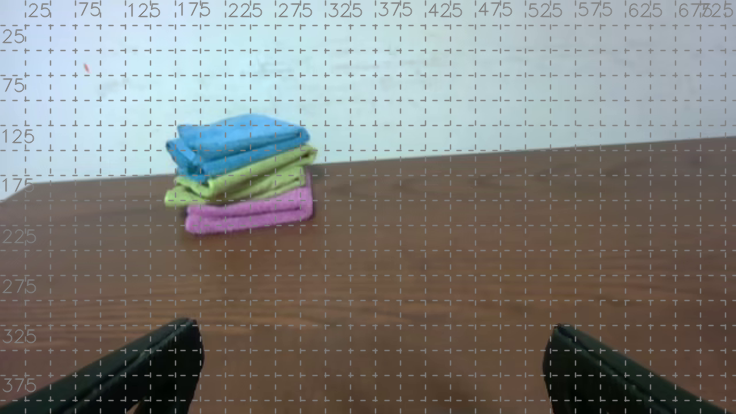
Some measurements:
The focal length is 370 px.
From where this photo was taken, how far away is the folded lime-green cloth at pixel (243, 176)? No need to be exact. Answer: Depth: 46 centimeters.
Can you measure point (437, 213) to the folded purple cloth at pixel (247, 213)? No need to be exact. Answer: My estimate is 24 centimeters.
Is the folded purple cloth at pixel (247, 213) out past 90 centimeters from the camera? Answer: No.
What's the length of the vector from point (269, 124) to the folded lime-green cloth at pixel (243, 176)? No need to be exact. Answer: That's roughly 10 centimeters.
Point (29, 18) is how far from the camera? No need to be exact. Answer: Approximately 56 centimeters.
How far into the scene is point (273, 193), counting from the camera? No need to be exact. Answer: That's 49 centimeters.
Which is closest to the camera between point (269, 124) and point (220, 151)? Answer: That's point (220, 151).
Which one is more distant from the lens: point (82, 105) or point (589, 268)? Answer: Point (82, 105), by depth.
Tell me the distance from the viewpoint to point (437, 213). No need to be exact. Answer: Approximately 47 centimeters.
